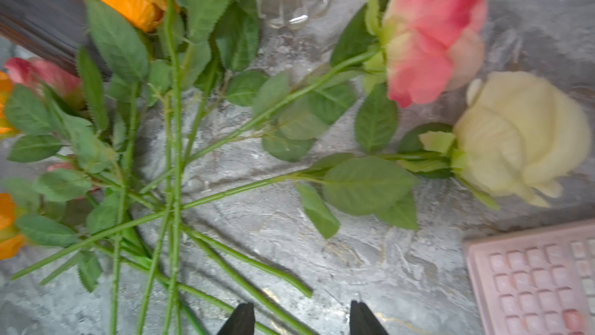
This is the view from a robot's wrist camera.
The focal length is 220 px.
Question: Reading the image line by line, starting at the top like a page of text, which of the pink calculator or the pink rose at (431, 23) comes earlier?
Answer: the pink rose

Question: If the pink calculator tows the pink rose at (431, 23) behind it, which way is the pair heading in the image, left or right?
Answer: right

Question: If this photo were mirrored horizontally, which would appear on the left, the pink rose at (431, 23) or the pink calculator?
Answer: the pink calculator

